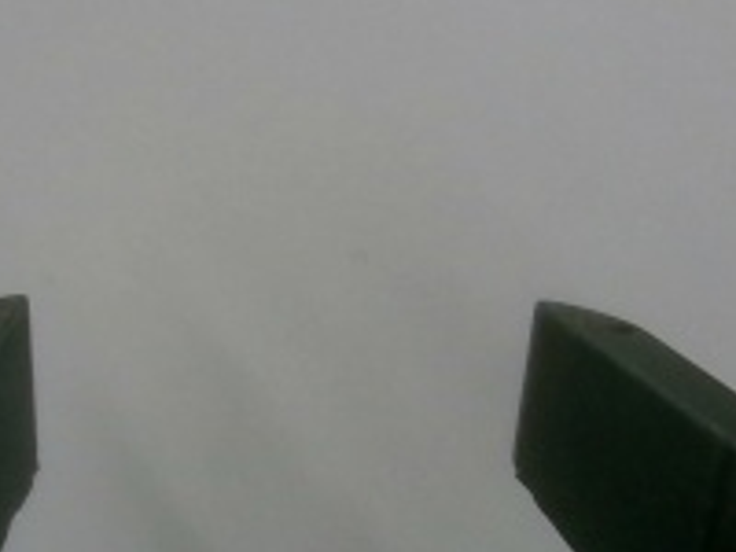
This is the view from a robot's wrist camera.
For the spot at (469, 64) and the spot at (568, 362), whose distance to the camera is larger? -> the spot at (469, 64)
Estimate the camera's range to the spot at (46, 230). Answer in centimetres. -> about 20.5 cm
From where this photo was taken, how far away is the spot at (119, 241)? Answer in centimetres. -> about 21.0 cm
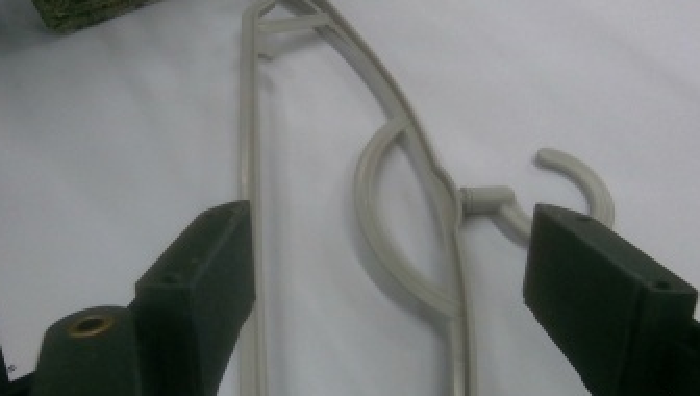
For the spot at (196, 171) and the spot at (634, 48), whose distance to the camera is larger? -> the spot at (634, 48)
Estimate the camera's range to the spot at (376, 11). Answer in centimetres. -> about 33.2 cm
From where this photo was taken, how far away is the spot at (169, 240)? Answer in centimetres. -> about 22.7 cm
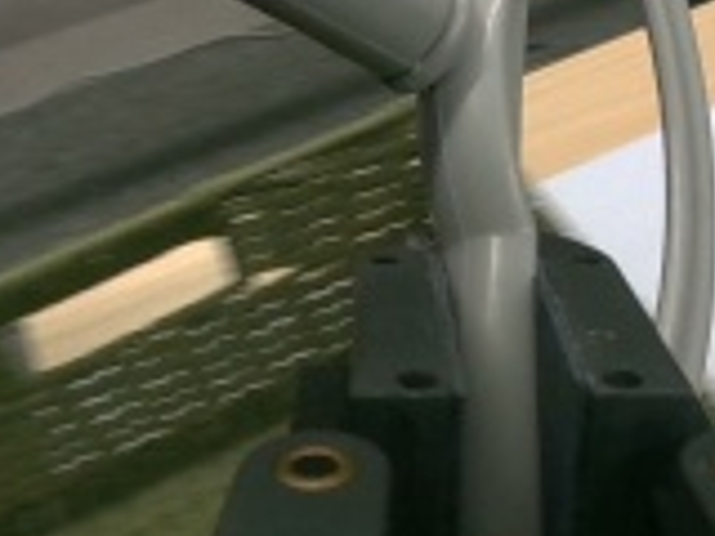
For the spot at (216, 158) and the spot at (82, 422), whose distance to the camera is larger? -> the spot at (216, 158)
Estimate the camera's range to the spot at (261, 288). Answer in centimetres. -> about 36.4 cm
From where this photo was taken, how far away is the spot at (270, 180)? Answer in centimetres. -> about 33.4 cm
